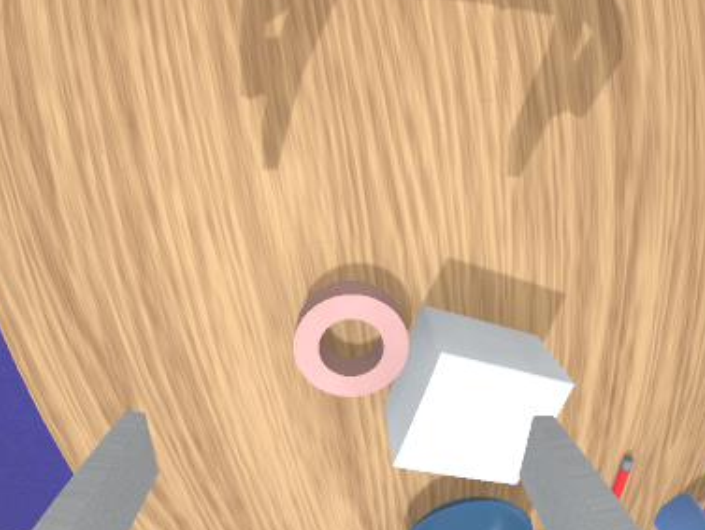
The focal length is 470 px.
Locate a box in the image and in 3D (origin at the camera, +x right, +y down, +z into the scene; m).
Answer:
(470,397), at (0.053, 0.058, 0.197)

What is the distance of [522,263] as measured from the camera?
23.4cm

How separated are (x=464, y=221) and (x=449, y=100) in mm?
60

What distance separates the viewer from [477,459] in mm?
208

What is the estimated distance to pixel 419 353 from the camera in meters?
0.219

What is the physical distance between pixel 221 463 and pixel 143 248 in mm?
144

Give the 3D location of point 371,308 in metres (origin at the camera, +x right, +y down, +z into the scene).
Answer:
(0.009, 0.020, 0.218)

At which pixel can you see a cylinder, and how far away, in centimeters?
(685,525), 27.3 centimeters

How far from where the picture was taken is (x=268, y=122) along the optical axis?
20.9 centimetres

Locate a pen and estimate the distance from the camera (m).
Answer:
(621, 476), 0.277 m

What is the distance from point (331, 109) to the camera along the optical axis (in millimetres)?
208

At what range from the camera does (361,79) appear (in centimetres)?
20.4

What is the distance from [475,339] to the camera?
0.214 metres

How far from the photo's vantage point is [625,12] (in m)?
0.192

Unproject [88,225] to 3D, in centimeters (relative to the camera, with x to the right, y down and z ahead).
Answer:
(-13.8, -2.4, 21.9)
